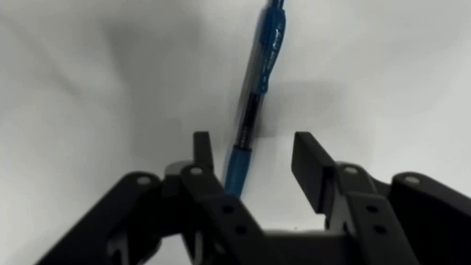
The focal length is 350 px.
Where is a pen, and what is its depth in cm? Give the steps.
Pixel: (257, 100)
Edges: (242, 87), (265, 93)
Size in pixels = sqrt((265 - 242)^2 + (93 - 87)^2) = 24 px
Actual size ≈ 1.3 cm
Distance from the camera = focal length * actual size / size in pixels = 350 * 1.3 / 24 = 19.0 cm
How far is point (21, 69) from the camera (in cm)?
18.6
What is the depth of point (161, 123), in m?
0.195
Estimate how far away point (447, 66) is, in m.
0.188
